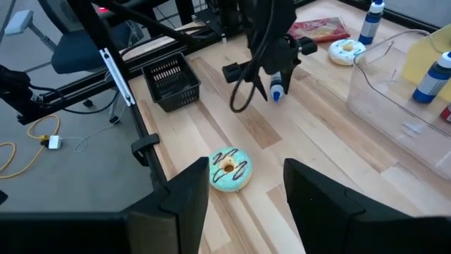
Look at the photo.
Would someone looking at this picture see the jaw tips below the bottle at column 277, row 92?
Yes.
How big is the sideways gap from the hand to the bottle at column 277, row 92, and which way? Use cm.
9.9cm to the right.
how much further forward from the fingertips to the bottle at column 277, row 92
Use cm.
Around 39.7cm.
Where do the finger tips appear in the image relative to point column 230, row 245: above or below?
Above.
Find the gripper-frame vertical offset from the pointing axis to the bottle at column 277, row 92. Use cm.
4.5cm down.
